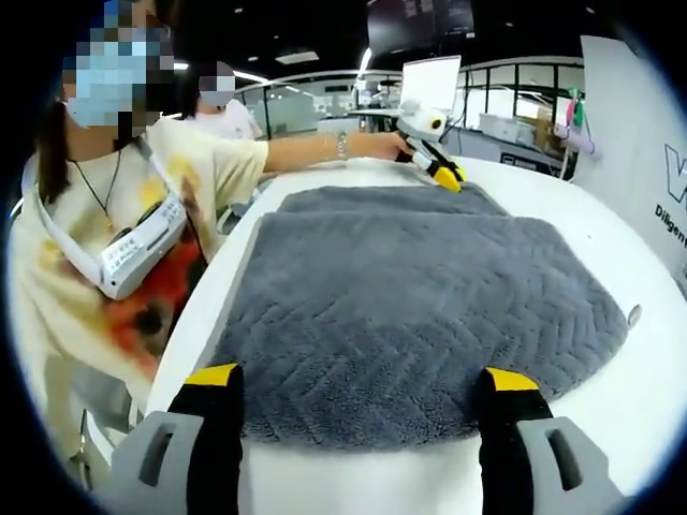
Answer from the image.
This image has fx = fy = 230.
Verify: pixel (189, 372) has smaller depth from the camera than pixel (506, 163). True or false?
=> True
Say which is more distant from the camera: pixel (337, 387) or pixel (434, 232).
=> Pixel (434, 232)
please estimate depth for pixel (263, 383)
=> 105 mm
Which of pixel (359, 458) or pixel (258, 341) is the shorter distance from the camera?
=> Pixel (359, 458)
